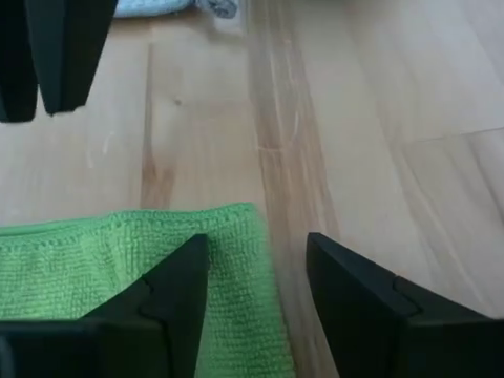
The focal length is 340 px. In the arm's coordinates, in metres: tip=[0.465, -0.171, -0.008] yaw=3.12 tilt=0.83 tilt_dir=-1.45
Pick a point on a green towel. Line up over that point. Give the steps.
Green towel: at (39, 271)
Spot straight below the gripper: (258, 251)
Offset right in the picture ~ -0.076 m
Offset up in the picture ~ -0.005 m
Picture right, in the arm's axes = (cos(yaw), sin(yaw)) = (cos(3.12), sin(3.12)) = (-1.000, 0.022)
Picture up, in the arm's axes = (-sin(yaw), cos(yaw)) = (-0.022, -1.000)
Move = offset right * picture right + offset up * picture up = -0.076 * (-1.000, 0.022) + (-0.005) * (-0.022, -1.000) = (0.076, 0.003) m
New position = tip + move = (0.465, -0.171) + (0.076, 0.003) = (0.541, -0.168) m
Length of the move = sqrt(0.076**2 + 0.003**2) = 0.076 m
Lined up to begin with (within 0.02 m)? 0.076 >= 0.02, so no
